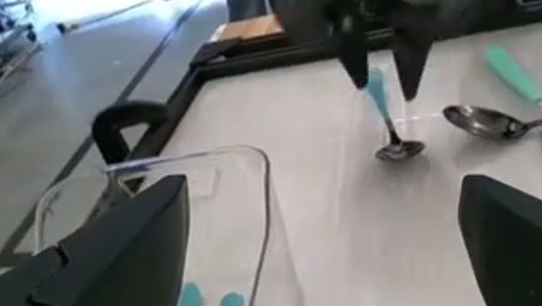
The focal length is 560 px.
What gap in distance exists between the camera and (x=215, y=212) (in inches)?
19.34

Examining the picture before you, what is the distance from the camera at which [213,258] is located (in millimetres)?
445

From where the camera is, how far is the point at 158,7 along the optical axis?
330.1 cm

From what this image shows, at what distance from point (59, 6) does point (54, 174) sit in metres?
1.981

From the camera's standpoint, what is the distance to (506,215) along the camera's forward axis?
0.295 ft

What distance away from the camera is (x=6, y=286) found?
6.6 cm

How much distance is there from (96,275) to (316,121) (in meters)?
0.492

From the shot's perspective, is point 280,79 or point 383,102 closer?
point 383,102

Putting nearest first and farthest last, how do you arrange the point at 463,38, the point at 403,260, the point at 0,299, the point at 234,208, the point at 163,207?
1. the point at 0,299
2. the point at 163,207
3. the point at 403,260
4. the point at 234,208
5. the point at 463,38

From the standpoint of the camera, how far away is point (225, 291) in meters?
0.415

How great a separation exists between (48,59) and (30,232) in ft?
5.391

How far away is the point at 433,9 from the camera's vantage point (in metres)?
0.385

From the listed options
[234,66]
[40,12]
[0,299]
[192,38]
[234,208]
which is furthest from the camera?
[40,12]

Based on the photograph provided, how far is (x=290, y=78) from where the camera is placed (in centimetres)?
64.1

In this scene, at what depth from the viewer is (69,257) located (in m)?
0.073

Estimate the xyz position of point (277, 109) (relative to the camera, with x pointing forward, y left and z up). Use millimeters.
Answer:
(595, -6, 48)

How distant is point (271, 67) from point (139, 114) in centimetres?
16.9

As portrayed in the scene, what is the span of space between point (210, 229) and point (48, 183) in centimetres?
174.1

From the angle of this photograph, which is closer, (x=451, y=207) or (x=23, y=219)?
(x=451, y=207)

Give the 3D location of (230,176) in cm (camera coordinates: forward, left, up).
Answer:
(52.6, 3.8, -2.1)

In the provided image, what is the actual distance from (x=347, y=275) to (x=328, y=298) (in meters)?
0.022

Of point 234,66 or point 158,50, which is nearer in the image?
point 234,66

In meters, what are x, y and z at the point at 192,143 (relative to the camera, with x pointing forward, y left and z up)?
(0.593, 0.083, 0.011)
